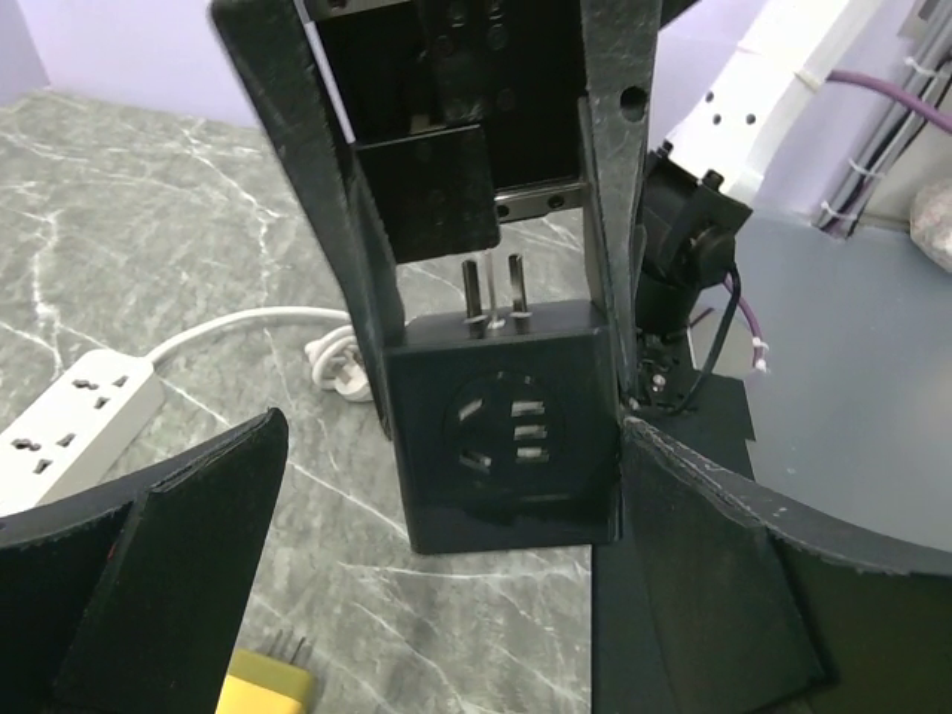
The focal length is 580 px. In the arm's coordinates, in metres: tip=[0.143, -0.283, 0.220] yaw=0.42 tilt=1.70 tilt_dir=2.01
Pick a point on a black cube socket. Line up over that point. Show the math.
Black cube socket: pixel (503, 409)
Where the gripper would land: (450, 429)
Gap right in the picture ≈ 0.012 m
Gap up in the picture ≈ 0.001 m
Picture right, in the arm's axes = (cos(yaw), sin(yaw)) = (cos(0.42), sin(0.42)) = (0.913, 0.408)
Picture up, in the arm's axes = (-sin(yaw), cos(yaw)) = (-0.408, 0.913)
Move = gap right · picture right + gap up · picture up = 0.012 · (0.913, 0.408) + 0.001 · (-0.408, 0.913) = (0.011, 0.006) m
Target = tip + move = (0.143, -0.283) + (0.011, 0.006) = (0.154, -0.277) m
Length of the move = √(0.011² + 0.006²) = 0.013 m
Lined up to begin with (within 0.02 m)? 0.013 < 0.02, so yes
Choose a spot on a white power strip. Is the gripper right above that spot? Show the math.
White power strip: pixel (70, 435)
Where the gripper would land: (450, 429)
Gap right in the picture ≈ -0.218 m
Gap up in the picture ≈ 0.117 m
Picture right, in the arm's axes = (cos(yaw), sin(yaw)) = (cos(0.42), sin(0.42)) = (0.913, 0.408)
Picture up, in the arm's axes = (-sin(yaw), cos(yaw)) = (-0.408, 0.913)
Move = gap right · picture right + gap up · picture up = -0.218 · (0.913, 0.408) + 0.117 · (-0.408, 0.913) = (-0.247, 0.018) m
Target = tip + move = (0.143, -0.283) + (-0.247, 0.018) = (-0.104, -0.265) m
Length of the move = √((-0.247)² + 0.018²) = 0.248 m
Lined up (within 0.02 m)? 0.248 ≥ 0.02, so no
